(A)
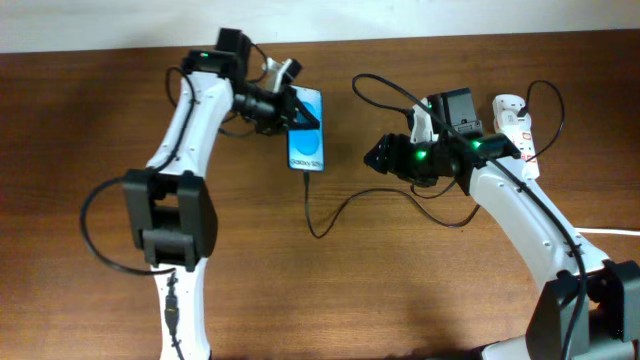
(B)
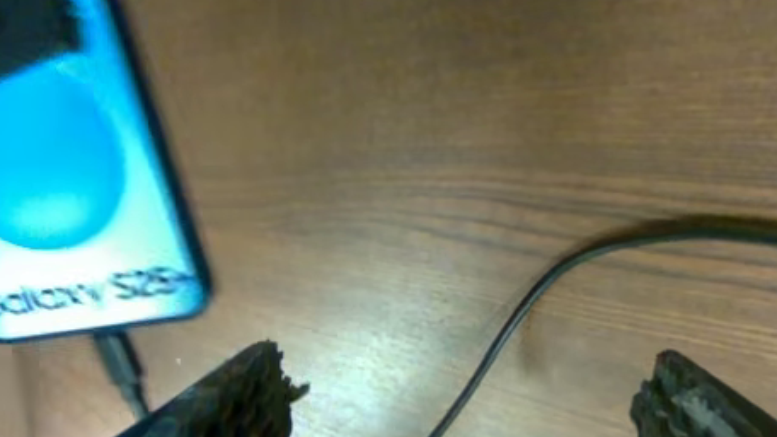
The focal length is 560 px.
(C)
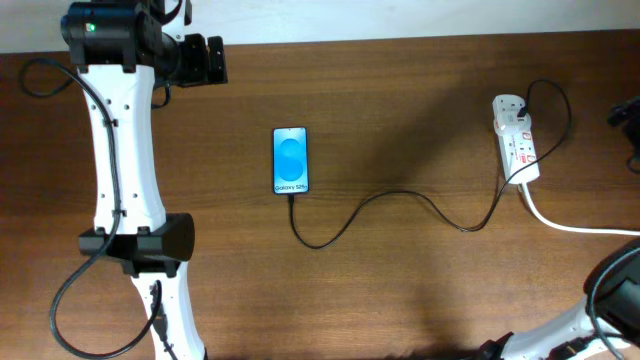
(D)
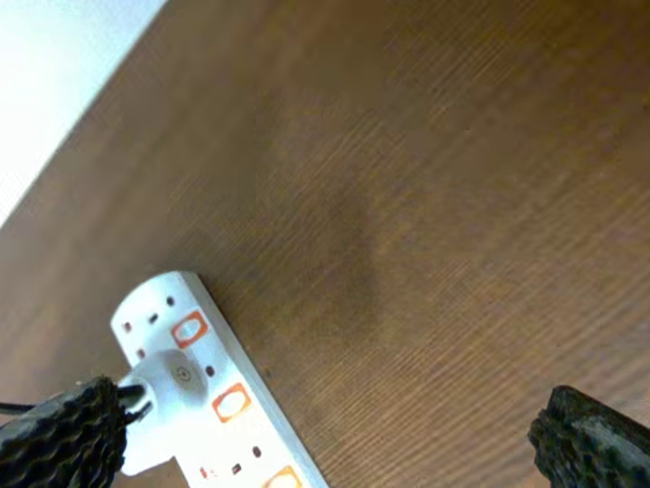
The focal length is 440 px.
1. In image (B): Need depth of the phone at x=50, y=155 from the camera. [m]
Approx. 0.147 metres.
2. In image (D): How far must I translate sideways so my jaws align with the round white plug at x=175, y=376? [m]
0.091 metres left.
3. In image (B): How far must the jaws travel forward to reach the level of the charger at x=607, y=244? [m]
Approx. 0.121 metres.
